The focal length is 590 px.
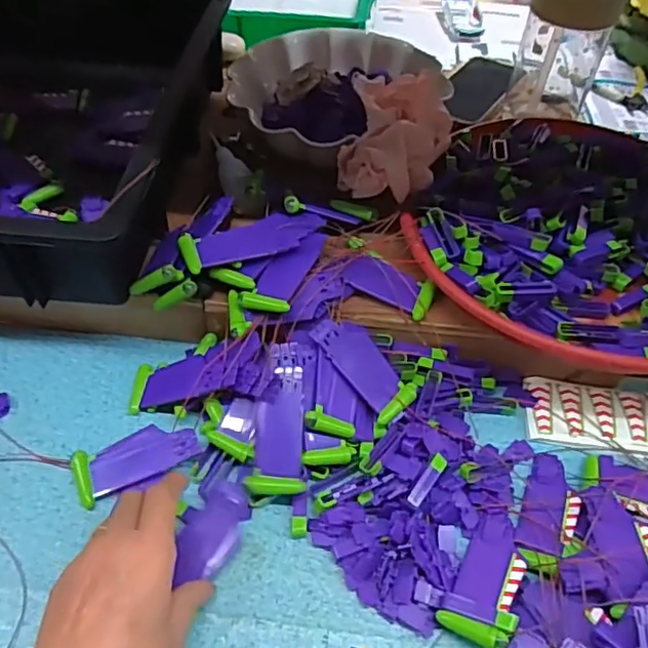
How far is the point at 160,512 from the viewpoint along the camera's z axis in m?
0.348

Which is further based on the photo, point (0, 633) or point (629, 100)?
point (629, 100)

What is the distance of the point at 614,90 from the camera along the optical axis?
84.1 centimetres

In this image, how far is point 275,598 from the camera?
384 millimetres

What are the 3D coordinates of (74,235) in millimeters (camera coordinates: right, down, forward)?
(-166, -59, 389)

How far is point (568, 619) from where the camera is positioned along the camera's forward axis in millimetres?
355

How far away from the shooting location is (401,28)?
95.7 cm

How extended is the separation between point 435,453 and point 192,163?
1.210 ft

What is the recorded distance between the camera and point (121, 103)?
63.0cm

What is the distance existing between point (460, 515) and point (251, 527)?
0.486 feet

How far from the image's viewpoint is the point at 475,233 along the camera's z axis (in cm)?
46.8

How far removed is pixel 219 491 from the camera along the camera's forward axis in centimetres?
41.9

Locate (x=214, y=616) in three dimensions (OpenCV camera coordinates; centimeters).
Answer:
(-7.0, 18.7, 37.4)

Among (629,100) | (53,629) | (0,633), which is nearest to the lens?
(53,629)

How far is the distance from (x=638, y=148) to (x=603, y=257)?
15.5 centimetres

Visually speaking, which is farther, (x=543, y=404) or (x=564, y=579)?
(x=543, y=404)

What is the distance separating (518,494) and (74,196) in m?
0.448

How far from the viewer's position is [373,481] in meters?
0.416

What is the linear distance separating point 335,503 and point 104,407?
0.670 ft

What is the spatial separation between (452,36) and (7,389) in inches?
33.66

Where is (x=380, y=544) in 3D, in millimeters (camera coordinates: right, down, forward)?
(38, 149, 394)

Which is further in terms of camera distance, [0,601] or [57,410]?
[57,410]

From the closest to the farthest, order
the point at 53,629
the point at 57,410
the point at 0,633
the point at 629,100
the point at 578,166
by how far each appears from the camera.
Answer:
the point at 53,629
the point at 0,633
the point at 57,410
the point at 578,166
the point at 629,100
